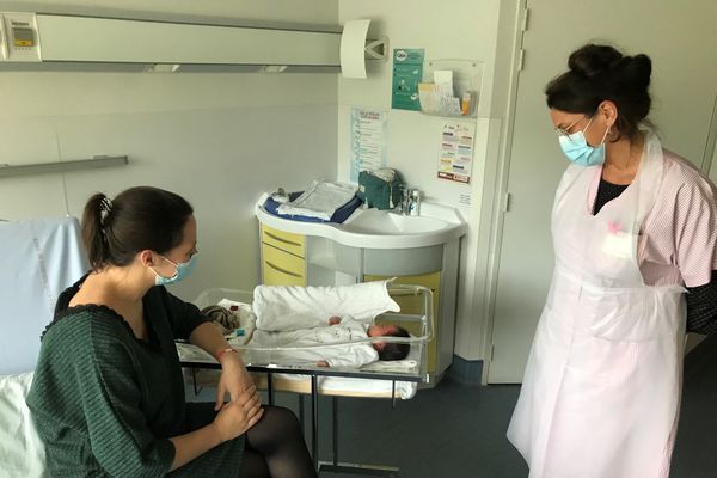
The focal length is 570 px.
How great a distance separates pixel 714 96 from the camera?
253 centimetres

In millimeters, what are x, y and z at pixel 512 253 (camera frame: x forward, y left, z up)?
(2656, -710, -69)

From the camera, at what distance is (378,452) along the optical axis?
2385 mm

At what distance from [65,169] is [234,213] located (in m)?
0.84

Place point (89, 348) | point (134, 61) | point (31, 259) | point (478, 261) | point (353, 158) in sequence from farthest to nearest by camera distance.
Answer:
point (353, 158) → point (478, 261) → point (134, 61) → point (31, 259) → point (89, 348)

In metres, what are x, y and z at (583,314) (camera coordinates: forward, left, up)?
(1.59, -0.62, -0.21)

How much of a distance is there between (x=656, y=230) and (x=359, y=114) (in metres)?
1.88

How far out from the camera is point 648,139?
1.48 metres

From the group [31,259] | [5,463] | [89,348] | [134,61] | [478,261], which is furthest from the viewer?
[478,261]

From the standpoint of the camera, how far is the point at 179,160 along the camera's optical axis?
103 inches

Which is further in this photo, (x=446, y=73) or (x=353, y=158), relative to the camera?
(x=353, y=158)

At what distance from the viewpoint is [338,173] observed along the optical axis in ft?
10.7

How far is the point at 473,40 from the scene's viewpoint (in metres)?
2.46

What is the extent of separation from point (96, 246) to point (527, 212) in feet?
6.20

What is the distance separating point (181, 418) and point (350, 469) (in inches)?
33.0

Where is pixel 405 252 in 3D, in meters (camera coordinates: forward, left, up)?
(2.55, -0.21, -0.06)

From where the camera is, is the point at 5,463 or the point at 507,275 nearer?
the point at 5,463

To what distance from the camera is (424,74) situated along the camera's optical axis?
268 cm

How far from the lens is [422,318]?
1754mm

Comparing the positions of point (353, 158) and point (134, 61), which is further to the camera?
point (353, 158)

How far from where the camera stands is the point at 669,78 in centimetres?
246

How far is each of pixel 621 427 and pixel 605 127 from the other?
821 mm

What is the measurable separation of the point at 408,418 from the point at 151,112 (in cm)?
176
